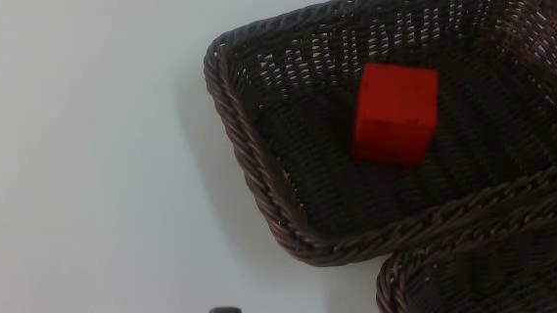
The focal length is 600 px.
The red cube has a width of 5.1cm.
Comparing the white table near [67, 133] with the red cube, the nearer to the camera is the red cube.
